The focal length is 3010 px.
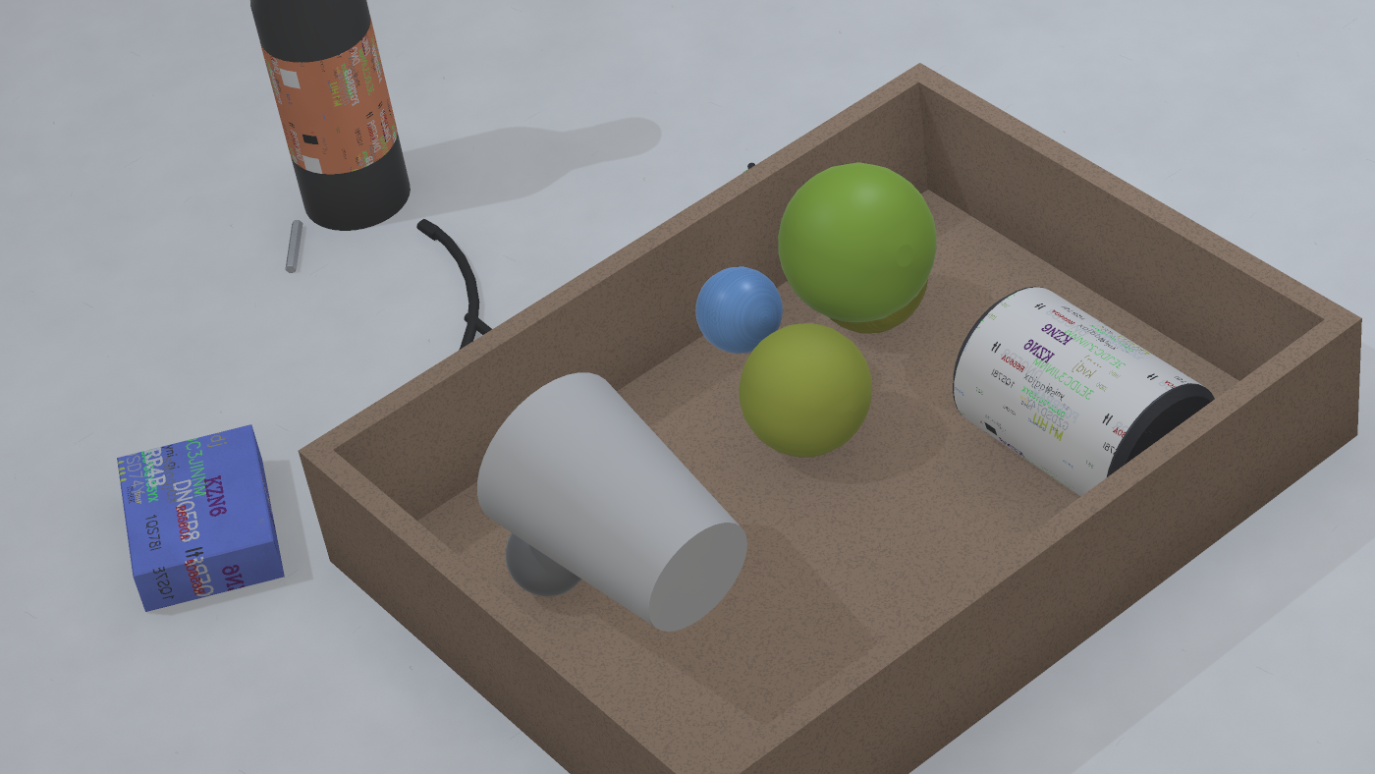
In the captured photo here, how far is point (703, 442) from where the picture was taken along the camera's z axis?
1493 millimetres

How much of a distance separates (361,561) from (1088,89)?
51.1cm

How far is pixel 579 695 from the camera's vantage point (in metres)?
1.286

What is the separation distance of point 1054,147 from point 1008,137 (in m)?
0.027

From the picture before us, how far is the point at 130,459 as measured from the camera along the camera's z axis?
1.501 meters

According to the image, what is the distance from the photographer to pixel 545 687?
1.315 meters

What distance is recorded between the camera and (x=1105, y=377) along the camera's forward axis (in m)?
1.385

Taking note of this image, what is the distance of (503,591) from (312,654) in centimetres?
9.5

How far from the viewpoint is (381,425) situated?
4.688 ft

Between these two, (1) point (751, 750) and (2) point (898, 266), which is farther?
(2) point (898, 266)

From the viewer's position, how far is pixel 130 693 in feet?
4.654

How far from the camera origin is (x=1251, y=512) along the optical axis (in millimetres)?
1414

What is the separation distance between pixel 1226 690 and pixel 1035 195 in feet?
1.023

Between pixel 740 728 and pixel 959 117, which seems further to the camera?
pixel 959 117

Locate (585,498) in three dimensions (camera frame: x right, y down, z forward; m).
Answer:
(-0.045, 0.049, 1.327)

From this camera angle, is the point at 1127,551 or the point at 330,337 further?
the point at 330,337

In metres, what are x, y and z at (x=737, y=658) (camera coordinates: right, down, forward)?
(0.023, 0.125, 1.384)
